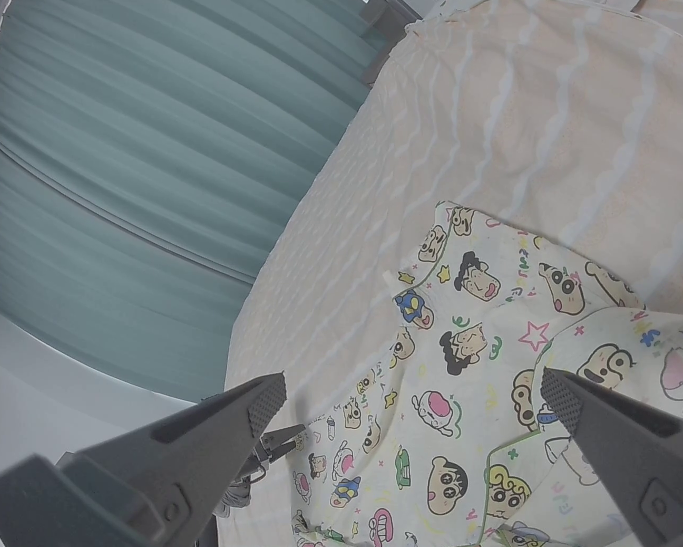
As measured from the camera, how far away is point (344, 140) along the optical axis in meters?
1.067

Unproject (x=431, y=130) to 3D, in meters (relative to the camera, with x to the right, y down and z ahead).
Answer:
(0.148, -0.245, 0.409)

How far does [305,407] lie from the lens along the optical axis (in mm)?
513

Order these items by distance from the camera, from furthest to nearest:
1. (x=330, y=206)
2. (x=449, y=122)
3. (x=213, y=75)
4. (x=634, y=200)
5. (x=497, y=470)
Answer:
1. (x=213, y=75)
2. (x=330, y=206)
3. (x=449, y=122)
4. (x=497, y=470)
5. (x=634, y=200)

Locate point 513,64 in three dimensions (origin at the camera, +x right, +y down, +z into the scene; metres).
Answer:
(0.179, -0.231, 0.206)

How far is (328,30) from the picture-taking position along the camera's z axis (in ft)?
3.703

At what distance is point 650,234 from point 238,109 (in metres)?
1.611

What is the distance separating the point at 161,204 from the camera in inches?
58.05

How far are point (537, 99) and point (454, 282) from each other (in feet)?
0.727

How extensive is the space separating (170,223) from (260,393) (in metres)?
1.801

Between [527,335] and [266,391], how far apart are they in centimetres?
20.9

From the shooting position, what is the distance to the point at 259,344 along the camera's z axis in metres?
1.013

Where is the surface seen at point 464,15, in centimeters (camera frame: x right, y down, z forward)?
(16.5, -39.4, 27.5)

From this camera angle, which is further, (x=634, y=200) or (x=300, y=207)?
(x=300, y=207)

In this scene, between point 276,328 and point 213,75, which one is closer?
point 276,328

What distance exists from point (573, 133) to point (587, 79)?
56 millimetres

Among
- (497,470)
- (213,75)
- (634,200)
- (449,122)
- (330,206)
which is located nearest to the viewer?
(634,200)

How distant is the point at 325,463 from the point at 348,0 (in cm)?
180.3

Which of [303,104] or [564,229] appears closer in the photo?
[564,229]

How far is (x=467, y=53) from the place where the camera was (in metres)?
0.261

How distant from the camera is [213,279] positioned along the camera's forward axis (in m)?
1.779

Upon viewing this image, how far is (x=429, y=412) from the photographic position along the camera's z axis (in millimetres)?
261

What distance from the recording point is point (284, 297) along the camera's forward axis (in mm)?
919
